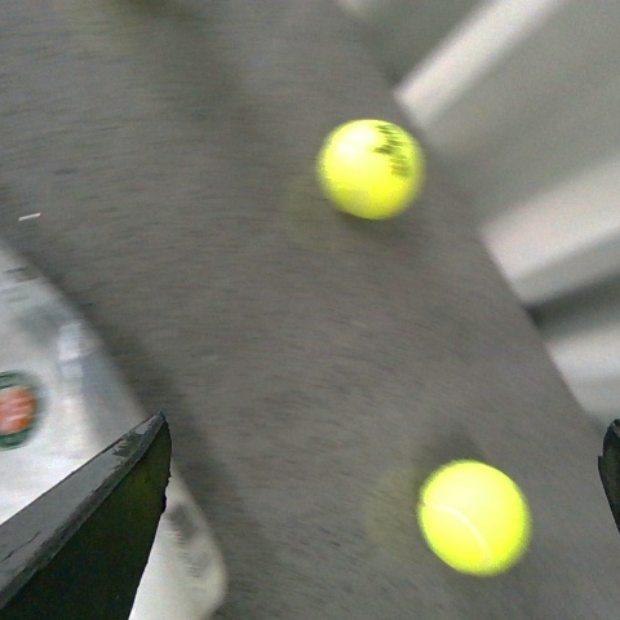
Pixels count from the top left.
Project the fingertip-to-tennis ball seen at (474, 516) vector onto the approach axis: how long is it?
12.5 cm or so.

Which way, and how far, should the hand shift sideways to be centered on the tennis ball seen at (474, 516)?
Should be 7.2 cm to the right.

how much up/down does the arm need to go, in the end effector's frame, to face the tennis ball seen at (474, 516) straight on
It's 18.1 cm down.

